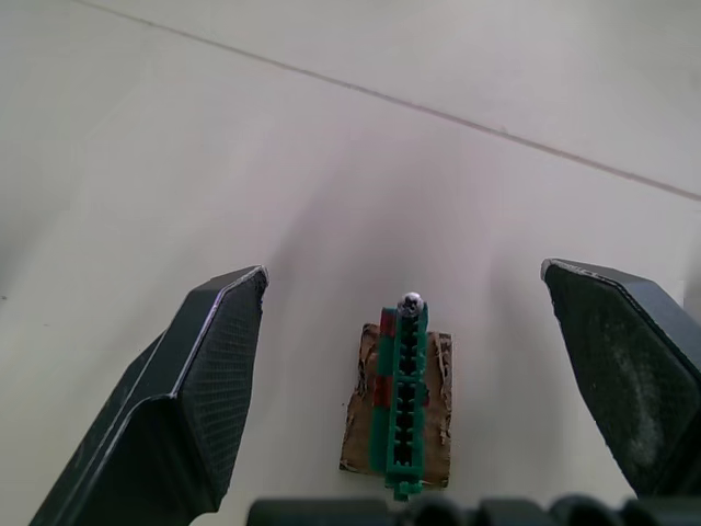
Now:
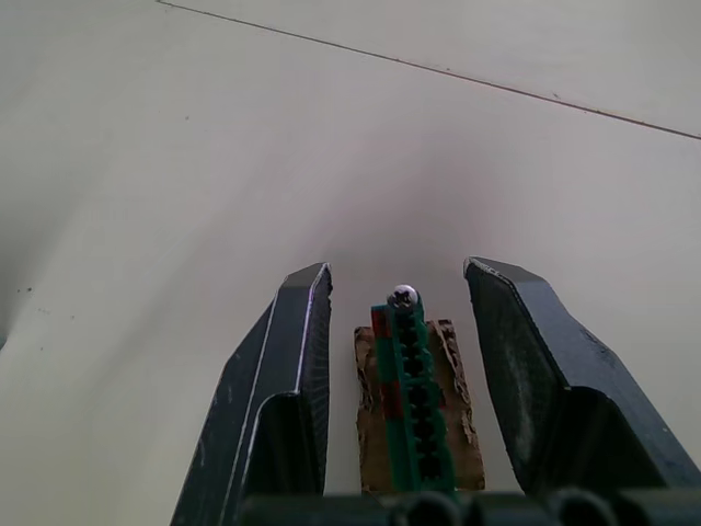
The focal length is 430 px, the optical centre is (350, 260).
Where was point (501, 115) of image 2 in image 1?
[440, 153]
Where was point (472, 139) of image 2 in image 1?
[414, 174]
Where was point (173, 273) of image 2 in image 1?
[137, 288]
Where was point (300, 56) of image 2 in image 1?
[263, 87]
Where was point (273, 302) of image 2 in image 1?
on the gripper
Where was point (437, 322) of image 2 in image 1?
on the gripper
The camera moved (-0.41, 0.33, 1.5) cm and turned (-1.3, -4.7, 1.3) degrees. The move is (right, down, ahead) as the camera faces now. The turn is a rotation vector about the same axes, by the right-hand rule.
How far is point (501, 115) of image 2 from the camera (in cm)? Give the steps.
Same point in image 1: (440, 153)
Lens distortion: small
With the camera's turn undone = (440, 153) rotated by (1.3, 4.7, -1.3) degrees = (476, 138)
Shift in x = 476 - 501 = -25 px
Pixels from centre = 476 - 350 = 126 px
Depth = (focal length × move right - pixels from centre × move ahead) / shift = (430 × (-0.41) - 126 × 1.5) / (-25) = (-176.3 - 189) / (-25) = -365.3 / (-25) = 14.6 cm
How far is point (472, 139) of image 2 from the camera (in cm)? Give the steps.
Same point in image 1: (414, 174)
Lens distortion: small
With the camera's turn undone = (414, 174) rotated by (1.3, 4.7, -1.3) degrees = (449, 161)
Shift in x = 449 - 472 = -23 px
Pixels from centre = 449 - 350 = 99 px
Depth = (focal length × move right - pixels from centre × move ahead) / shift = (430 × (-0.41) - 99 × 1.5) / (-23) = (-176.3 - 148.5) / (-23) = -324.8 / (-23) = 14.1 cm
